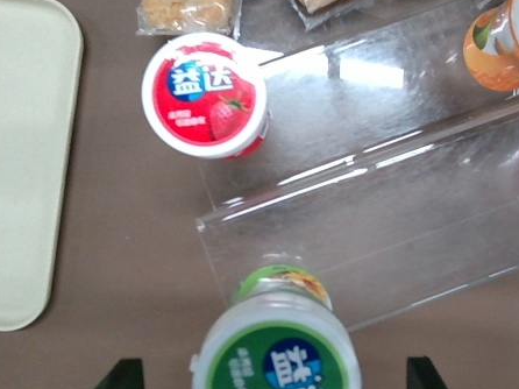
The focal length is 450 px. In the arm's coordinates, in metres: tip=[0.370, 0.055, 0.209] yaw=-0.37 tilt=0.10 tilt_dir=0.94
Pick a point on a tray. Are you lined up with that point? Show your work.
Tray: pixel (4, 79)
Where the gripper would land: (279, 362)
Error right in the image: about -0.228 m
Error up in the image: about 0.154 m
Image right, in the arm's axes = (cos(yaw), sin(yaw)) = (cos(-0.37), sin(-0.37)) = (0.932, -0.362)
Image up, in the arm's axes = (-sin(yaw), cos(yaw)) = (0.362, 0.932)
Move = error right * image right + error up * image up = -0.228 * (0.932, -0.362) + 0.154 * (0.362, 0.932) = (-0.157, 0.226) m
Target = tip + move = (0.370, 0.055) + (-0.157, 0.226) = (0.213, 0.281) m
Distance to move = sqrt((-0.157)^2 + 0.226^2) = 0.275 m
Lined up (within 0.02 m)? 0.275 >= 0.02, so no
